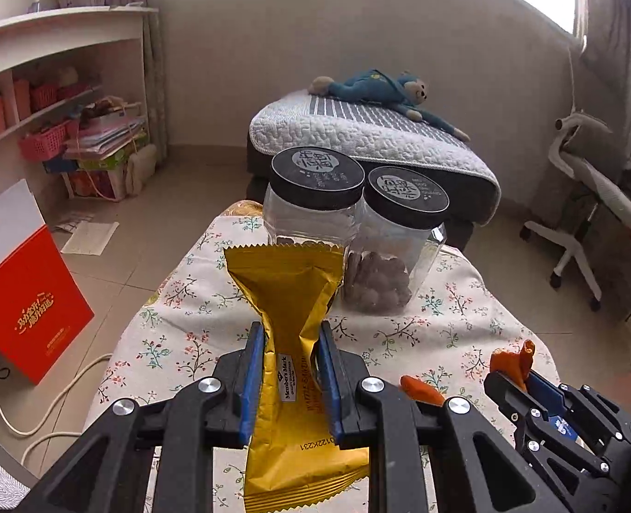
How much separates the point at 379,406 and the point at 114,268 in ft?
2.718

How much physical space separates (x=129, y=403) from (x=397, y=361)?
0.965 ft

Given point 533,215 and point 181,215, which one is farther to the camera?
point 533,215

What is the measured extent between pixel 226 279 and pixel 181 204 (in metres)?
0.705

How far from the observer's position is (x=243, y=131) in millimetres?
1093

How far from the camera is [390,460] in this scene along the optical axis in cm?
4.8

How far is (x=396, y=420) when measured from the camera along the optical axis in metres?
0.061

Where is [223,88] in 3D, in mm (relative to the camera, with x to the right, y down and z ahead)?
(-355, -680, 961)

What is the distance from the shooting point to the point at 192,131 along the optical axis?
108.5 centimetres

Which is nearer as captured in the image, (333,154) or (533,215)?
(333,154)

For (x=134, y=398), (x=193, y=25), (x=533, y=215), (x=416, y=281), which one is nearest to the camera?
(x=134, y=398)

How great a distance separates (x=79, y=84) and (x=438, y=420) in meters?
1.273

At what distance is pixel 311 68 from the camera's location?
2.999ft

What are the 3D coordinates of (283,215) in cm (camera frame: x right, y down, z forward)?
(-2.9, -3.7, 25.7)

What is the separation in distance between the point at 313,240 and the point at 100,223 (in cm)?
91.2

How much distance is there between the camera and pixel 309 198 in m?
0.240

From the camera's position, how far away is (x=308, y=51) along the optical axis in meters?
0.868

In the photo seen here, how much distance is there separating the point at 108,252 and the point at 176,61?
31.90 inches

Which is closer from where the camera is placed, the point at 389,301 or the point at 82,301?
the point at 389,301

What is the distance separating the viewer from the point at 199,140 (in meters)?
1.115

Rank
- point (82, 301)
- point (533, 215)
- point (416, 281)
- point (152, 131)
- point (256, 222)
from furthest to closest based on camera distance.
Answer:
1. point (533, 215)
2. point (152, 131)
3. point (82, 301)
4. point (256, 222)
5. point (416, 281)

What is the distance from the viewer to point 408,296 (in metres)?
0.350

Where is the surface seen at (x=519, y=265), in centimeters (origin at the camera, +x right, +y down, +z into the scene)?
(83.2, 3.1, 94.1)
